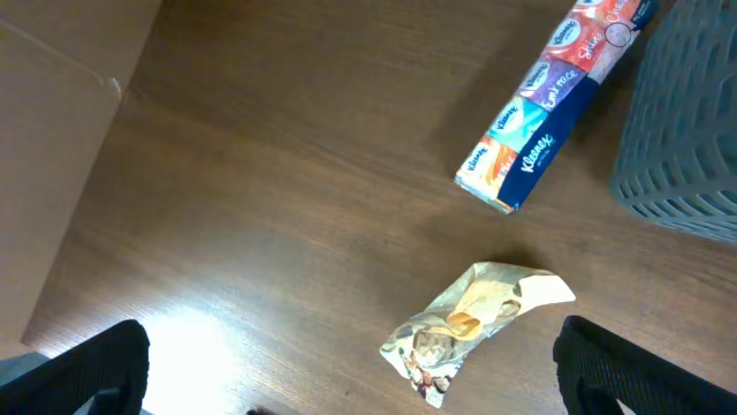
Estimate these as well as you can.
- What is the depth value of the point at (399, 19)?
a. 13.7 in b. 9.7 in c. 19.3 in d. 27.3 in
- c. 19.3 in
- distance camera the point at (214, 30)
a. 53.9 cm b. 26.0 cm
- a. 53.9 cm
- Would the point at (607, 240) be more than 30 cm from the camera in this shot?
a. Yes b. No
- a. Yes
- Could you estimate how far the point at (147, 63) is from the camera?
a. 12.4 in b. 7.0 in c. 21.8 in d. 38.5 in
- c. 21.8 in
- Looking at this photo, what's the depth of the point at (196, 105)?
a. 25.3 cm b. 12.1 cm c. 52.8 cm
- c. 52.8 cm
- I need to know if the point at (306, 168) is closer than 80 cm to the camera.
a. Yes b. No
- a. Yes
